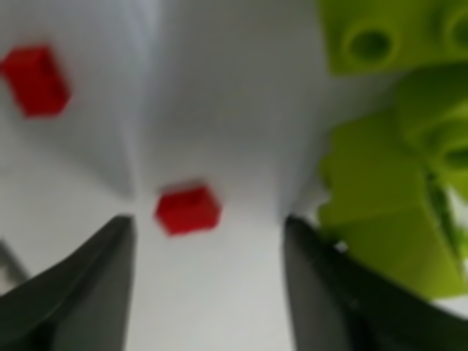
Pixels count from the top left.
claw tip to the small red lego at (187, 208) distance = 0.7 cm
